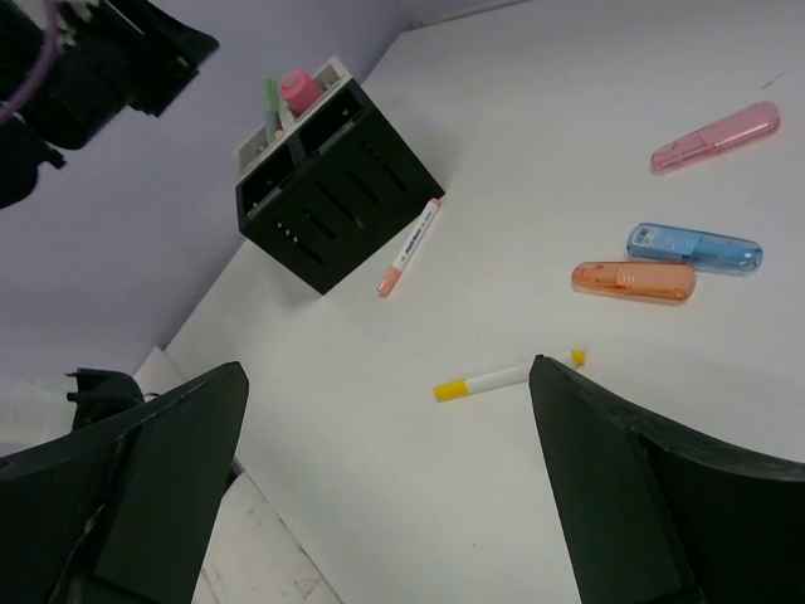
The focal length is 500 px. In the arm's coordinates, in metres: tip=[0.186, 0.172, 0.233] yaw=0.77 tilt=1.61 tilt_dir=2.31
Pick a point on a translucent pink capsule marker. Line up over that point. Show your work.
Translucent pink capsule marker: at (745, 126)
Where the gripper would land: (613, 549)
Gap right in the picture ≈ 0.179 m
Gap up in the picture ≈ 0.255 m
Picture right, in the arm's axes = (cos(yaw), sin(yaw)) = (cos(0.77), sin(0.77)) = (0.718, 0.696)
Picture up, in the arm's axes = (-sin(yaw), cos(yaw)) = (-0.696, 0.718)
Move = gap right × picture right + gap up × picture up = 0.179 × (0.718, 0.696) + 0.255 × (-0.696, 0.718) = (-0.049, 0.308) m
Target = tip + move = (0.186, 0.172) + (-0.049, 0.308) = (0.137, 0.480) m
Length of the move = √((-0.049)² + 0.308²) = 0.312 m
Lined up already (within 0.02 m)? 0.312 ≥ 0.02, so no
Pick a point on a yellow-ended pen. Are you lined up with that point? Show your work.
Yellow-ended pen: at (510, 376)
Where the gripper would land: (613, 549)
Gap right in the picture ≈ -0.039 m
Gap up in the picture ≈ 0.126 m
Picture right, in the arm's axes = (cos(yaw), sin(yaw)) = (cos(0.77), sin(0.77)) = (0.718, 0.696)
Picture up, in the arm's axes = (-sin(yaw), cos(yaw)) = (-0.696, 0.718)
Move = gap right × picture right + gap up × picture up = -0.039 × (0.718, 0.696) + 0.126 × (-0.696, 0.718) = (-0.116, 0.063) m
Target = tip + move = (0.186, 0.172) + (-0.116, 0.063) = (0.070, 0.235) m
Length of the move = √((-0.116)² + 0.063²) = 0.132 m
Lined up (within 0.02 m)? 0.132 ≥ 0.02, so no
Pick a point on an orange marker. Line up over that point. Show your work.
Orange marker: at (393, 276)
Where the gripper would land: (613, 549)
Gap right in the picture ≈ -0.143 m
Gap up in the picture ≈ 0.289 m
Picture right, in the arm's axes = (cos(yaw), sin(yaw)) = (cos(0.77), sin(0.77)) = (0.718, 0.696)
Picture up, in the arm's axes = (-sin(yaw), cos(yaw)) = (-0.696, 0.718)
Move = gap right × picture right + gap up × picture up = -0.143 × (0.718, 0.696) + 0.289 × (-0.696, 0.718) = (-0.304, 0.108) m
Target = tip + move = (0.186, 0.172) + (-0.304, 0.108) = (-0.118, 0.280) m
Length of the move = √((-0.304)² + 0.108²) = 0.323 m
Lined up already (within 0.02 m)? 0.323 ≥ 0.02, so no
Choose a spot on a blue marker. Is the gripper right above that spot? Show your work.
Blue marker: at (652, 242)
Where the gripper would land: (613, 549)
Gap right in the picture ≈ 0.088 m
Gap up in the picture ≈ 0.184 m
Picture right, in the arm's axes = (cos(yaw), sin(yaw)) = (cos(0.77), sin(0.77)) = (0.718, 0.696)
Picture up, in the arm's axes = (-sin(yaw), cos(yaw)) = (-0.696, 0.718)
Move = gap right × picture right + gap up × picture up = 0.088 × (0.718, 0.696) + 0.184 × (-0.696, 0.718) = (-0.065, 0.193) m
Target = tip + move = (0.186, 0.172) + (-0.065, 0.193) = (0.121, 0.365) m
Length of the move = √((-0.065)² + 0.193²) = 0.204 m
Lined up (within 0.02 m)? 0.204 ≥ 0.02, so no
